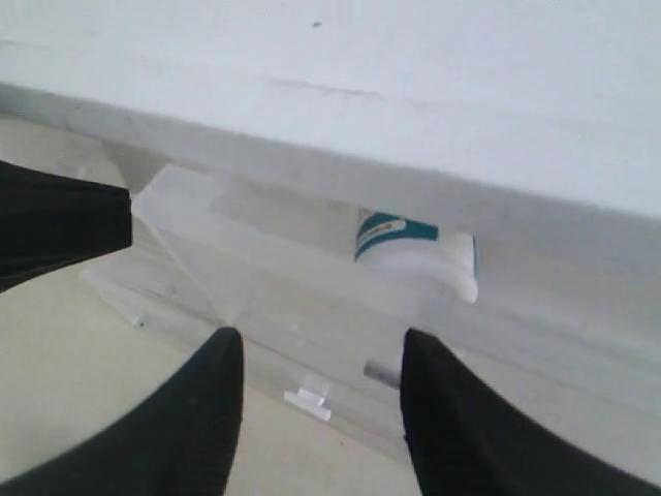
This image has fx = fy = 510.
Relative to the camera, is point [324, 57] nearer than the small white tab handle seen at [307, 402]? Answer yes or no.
yes

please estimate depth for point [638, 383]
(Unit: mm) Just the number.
149

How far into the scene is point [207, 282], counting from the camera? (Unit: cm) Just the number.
25.5

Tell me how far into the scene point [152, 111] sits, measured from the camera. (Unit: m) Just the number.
0.141

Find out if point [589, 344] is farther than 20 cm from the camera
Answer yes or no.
no

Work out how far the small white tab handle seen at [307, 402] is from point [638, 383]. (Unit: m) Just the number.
0.197

